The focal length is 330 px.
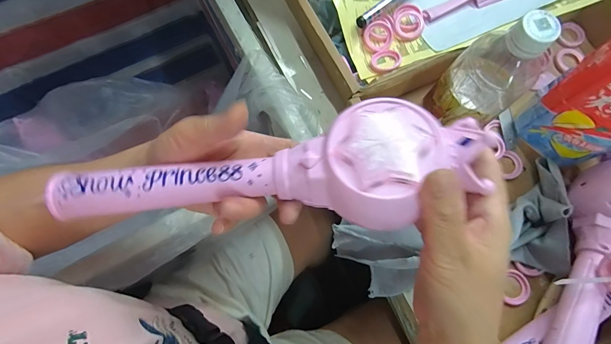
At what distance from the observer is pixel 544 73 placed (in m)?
0.44

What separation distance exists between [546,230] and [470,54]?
0.21 metres

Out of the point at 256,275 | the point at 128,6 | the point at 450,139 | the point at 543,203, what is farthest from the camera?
the point at 128,6

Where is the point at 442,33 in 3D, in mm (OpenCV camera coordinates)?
(177, -179, 425)

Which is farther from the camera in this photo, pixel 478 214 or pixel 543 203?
pixel 543 203

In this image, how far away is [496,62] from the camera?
1.143ft

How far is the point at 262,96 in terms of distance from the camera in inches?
16.15

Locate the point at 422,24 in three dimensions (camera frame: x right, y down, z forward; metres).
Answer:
(0.150, -0.189, 0.422)

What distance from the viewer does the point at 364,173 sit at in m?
0.20

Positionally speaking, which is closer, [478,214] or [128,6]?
[478,214]

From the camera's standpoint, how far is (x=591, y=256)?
0.32m

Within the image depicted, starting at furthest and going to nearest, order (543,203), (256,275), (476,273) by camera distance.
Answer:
(256,275), (543,203), (476,273)

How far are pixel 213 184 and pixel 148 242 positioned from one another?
7.31 inches

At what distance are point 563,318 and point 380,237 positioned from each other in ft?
0.58

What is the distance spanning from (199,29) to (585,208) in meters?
0.90

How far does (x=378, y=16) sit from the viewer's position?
16.49 inches

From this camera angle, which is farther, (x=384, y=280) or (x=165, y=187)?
(x=384, y=280)

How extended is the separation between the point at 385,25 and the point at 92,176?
0.37m

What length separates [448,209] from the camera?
0.18 meters

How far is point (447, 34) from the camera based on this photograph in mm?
425

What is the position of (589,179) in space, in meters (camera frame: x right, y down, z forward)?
(0.306, 0.008, 0.354)

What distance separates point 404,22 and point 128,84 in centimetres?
64.1

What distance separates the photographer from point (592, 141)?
0.34 m
